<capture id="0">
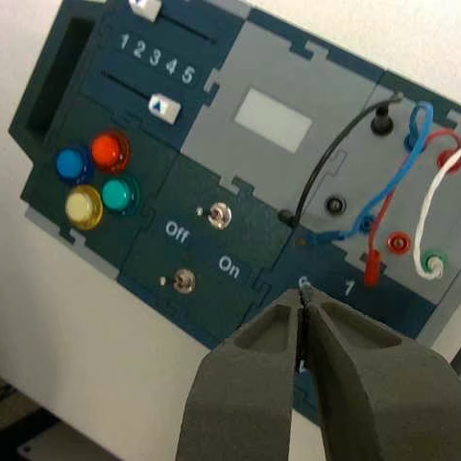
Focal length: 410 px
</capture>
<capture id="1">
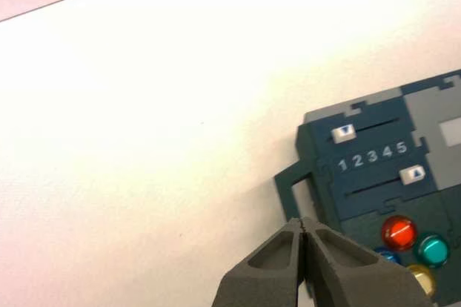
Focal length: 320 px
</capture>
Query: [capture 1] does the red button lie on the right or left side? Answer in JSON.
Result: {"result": "right"}
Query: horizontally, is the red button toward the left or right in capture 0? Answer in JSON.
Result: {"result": "left"}
